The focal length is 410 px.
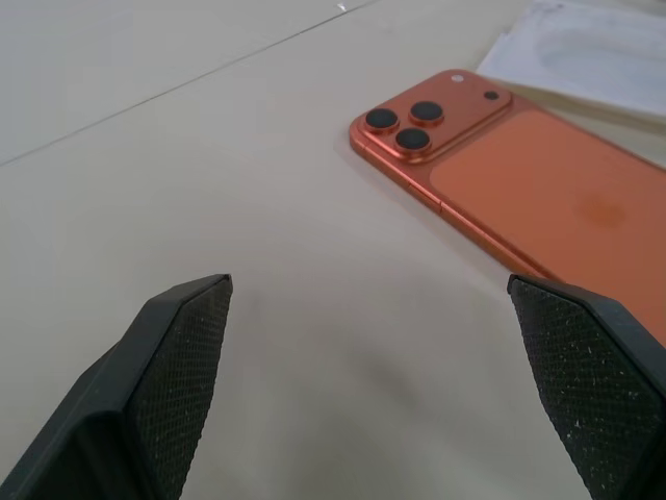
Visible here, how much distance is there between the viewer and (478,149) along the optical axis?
168 millimetres

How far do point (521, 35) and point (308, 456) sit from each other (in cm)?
24.5

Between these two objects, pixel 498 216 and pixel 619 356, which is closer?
pixel 619 356

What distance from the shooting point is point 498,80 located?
0.208 metres

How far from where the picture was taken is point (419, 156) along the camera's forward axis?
0.546 feet

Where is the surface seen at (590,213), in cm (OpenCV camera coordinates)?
(9.0, -1.4, 14.3)

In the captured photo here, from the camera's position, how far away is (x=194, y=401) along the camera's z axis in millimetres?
75

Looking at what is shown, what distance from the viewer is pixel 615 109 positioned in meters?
0.187

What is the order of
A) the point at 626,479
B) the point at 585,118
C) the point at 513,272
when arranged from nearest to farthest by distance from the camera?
the point at 626,479 → the point at 513,272 → the point at 585,118

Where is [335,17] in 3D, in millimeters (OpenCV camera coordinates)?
(1, -152, 262)

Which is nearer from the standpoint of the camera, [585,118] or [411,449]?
[411,449]

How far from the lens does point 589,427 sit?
0.070m

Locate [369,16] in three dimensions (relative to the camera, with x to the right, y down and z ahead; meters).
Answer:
(0.023, -0.150, 0.258)

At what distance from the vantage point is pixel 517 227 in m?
0.141

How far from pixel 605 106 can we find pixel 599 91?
0.012m

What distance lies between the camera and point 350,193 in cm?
16.9

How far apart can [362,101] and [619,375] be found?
0.570ft

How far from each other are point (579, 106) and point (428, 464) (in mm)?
179

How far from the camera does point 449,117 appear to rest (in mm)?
180

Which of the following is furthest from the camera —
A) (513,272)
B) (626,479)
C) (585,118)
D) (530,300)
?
(585,118)

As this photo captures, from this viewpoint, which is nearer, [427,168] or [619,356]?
[619,356]
